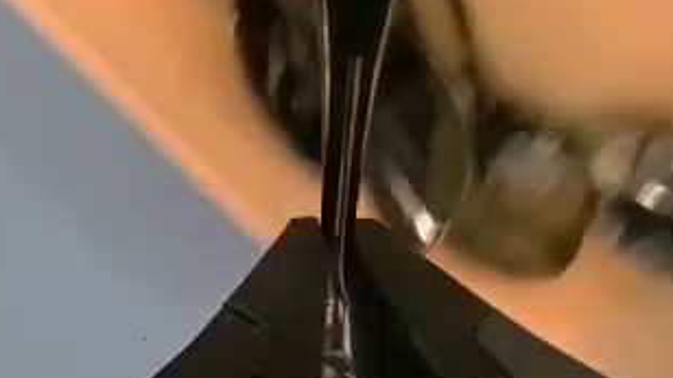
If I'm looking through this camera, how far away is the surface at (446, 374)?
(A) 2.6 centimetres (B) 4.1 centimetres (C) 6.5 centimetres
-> C
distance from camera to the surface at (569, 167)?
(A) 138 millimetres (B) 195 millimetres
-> B
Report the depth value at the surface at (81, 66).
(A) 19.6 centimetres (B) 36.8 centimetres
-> A
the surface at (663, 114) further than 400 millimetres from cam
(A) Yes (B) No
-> B
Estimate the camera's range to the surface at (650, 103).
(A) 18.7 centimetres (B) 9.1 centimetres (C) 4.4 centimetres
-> A
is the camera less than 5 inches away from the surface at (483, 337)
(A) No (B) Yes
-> B
